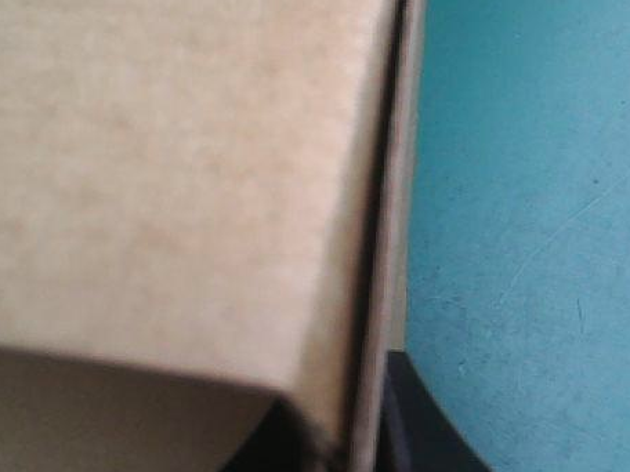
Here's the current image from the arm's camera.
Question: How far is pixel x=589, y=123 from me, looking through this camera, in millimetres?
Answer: About 278 millimetres

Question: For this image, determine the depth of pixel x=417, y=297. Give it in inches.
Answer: About 10.3 inches

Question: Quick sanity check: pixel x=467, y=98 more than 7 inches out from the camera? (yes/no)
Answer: Yes

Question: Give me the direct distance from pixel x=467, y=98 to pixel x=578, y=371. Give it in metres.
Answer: About 0.125 metres

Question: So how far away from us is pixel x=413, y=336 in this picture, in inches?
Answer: About 10.1 inches

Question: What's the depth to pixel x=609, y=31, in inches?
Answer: About 11.6 inches

